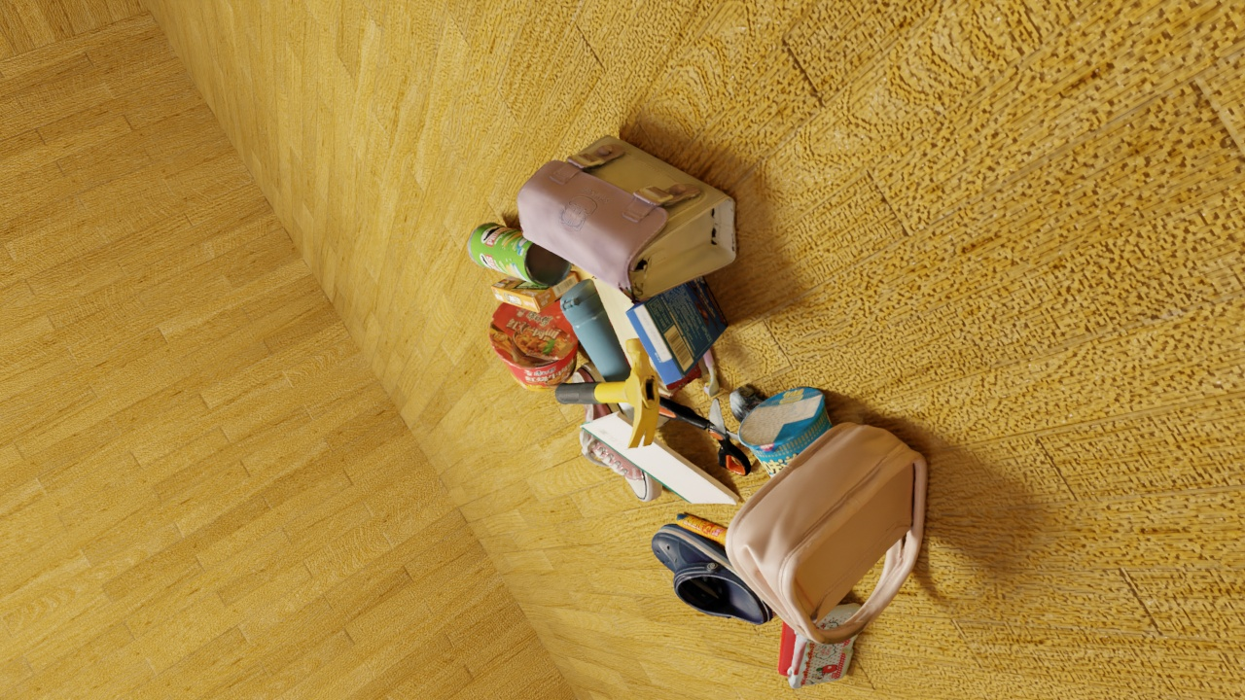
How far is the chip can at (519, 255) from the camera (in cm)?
129.5
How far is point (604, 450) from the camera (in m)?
1.336
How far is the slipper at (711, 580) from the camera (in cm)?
133.8
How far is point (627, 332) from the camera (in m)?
1.052
